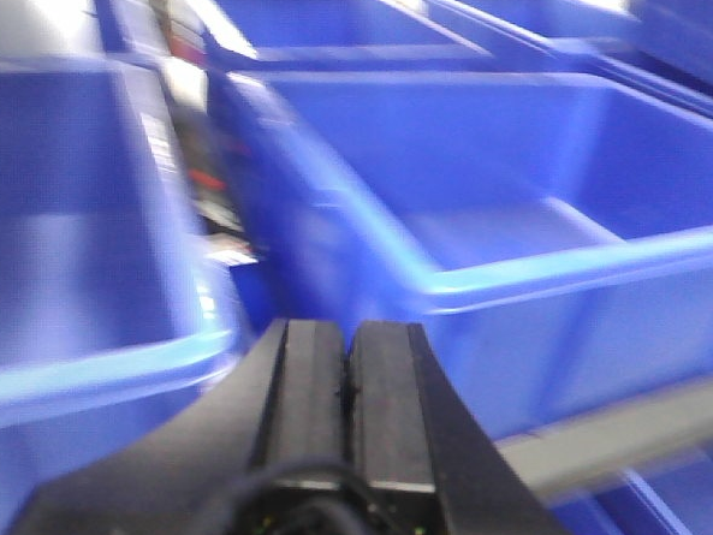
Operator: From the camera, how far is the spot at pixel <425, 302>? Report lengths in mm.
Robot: 328 mm
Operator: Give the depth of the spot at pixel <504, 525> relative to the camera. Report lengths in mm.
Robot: 67 mm
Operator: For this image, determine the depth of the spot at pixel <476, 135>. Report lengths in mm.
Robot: 699 mm
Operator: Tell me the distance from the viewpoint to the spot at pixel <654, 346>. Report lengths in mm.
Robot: 480 mm
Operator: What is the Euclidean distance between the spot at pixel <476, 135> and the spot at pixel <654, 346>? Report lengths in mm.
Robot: 322 mm
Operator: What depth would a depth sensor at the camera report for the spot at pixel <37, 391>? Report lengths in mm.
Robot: 242 mm
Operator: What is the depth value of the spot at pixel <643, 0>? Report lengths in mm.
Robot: 918 mm
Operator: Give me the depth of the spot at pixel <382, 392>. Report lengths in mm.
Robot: 97 mm
